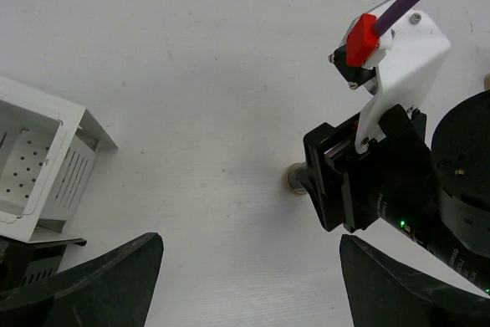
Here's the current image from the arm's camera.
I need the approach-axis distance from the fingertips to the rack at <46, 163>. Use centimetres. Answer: approx. 8.9 cm
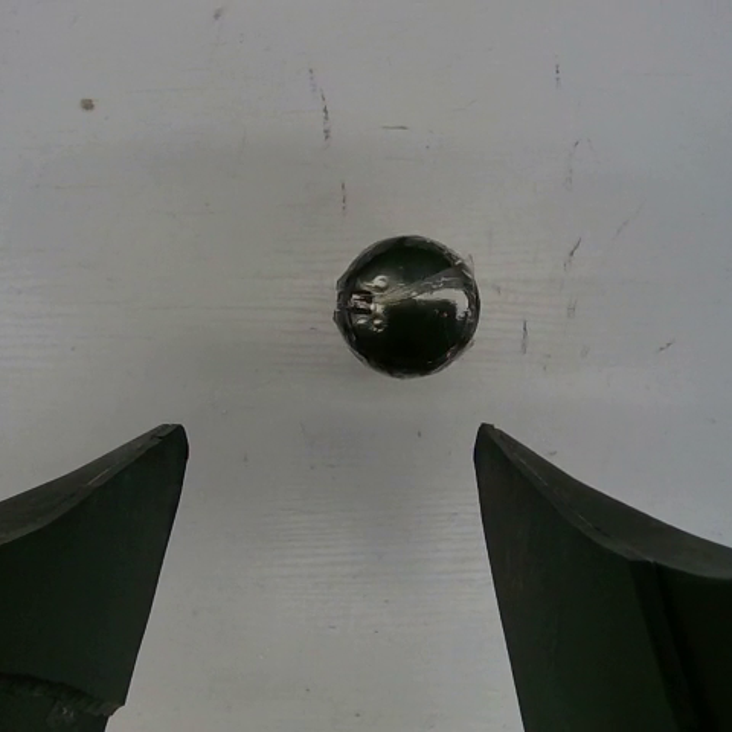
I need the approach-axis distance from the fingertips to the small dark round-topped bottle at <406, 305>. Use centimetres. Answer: approx. 4.0 cm
